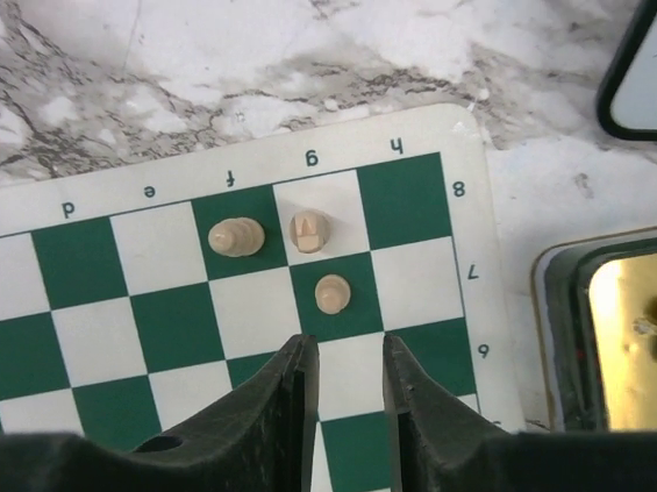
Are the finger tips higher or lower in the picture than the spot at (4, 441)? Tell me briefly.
The finger tips are higher in the picture.
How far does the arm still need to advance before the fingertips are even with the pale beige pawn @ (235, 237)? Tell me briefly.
5.0 centimeters.
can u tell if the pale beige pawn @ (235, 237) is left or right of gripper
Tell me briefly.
Left, no doubt.
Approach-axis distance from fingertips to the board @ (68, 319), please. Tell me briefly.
Around 5.3 centimeters to go.
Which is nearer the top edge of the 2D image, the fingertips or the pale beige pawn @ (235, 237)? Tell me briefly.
The pale beige pawn @ (235, 237) is nearer the top of the 2D image than the fingertips.
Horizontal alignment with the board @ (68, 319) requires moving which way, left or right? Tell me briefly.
Left, I think.
